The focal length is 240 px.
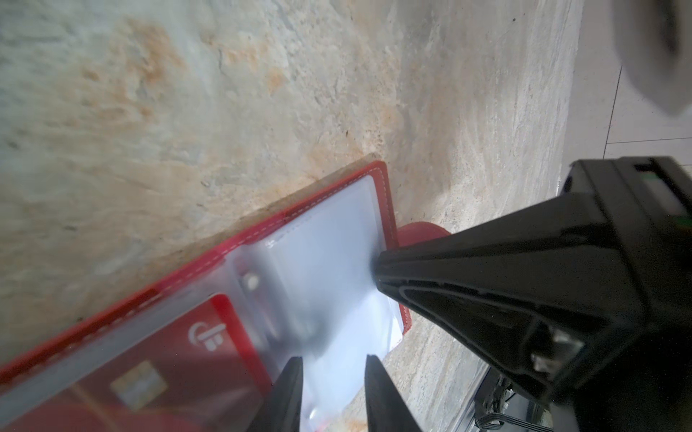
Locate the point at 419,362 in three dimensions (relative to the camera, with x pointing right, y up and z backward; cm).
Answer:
(6.5, -9.6, -18.4)

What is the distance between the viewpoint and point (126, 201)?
0.06 m

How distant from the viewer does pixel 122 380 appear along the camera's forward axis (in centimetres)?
6.5

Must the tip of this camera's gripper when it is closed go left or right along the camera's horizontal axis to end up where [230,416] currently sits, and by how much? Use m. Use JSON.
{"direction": "left", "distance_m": 0.037}

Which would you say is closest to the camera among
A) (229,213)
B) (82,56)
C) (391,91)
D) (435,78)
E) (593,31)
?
(82,56)

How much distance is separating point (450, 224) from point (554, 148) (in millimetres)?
340

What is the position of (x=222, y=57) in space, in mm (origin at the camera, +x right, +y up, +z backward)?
(-32, 46, -70)

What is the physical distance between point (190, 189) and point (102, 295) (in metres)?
0.03

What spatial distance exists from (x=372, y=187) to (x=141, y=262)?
91 mm

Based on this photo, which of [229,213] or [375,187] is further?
[375,187]

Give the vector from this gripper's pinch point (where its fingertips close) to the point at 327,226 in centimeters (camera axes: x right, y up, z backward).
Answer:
(-0.2, 5.2, -0.8)

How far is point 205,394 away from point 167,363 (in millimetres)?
18

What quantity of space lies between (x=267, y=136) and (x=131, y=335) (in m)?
0.07

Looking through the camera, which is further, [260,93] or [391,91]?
[391,91]

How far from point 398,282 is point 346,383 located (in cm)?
5.8

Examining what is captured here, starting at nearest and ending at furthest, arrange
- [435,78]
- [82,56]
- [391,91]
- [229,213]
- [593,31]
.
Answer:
[82,56], [229,213], [391,91], [435,78], [593,31]

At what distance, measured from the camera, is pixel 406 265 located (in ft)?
0.36

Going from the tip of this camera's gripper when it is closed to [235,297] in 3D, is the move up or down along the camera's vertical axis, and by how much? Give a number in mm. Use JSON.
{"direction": "up", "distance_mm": 29}

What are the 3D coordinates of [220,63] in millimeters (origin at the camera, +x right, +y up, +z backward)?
(-33, 45, -70)

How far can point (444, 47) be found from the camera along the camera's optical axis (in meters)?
0.14

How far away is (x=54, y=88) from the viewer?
5.1cm

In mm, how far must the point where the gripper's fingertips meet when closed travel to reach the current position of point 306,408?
34

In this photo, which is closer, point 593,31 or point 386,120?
point 386,120

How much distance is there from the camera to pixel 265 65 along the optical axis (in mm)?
78

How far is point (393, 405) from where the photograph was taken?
67mm

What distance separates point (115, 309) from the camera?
0.06 m

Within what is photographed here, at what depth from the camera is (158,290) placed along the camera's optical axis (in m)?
0.07
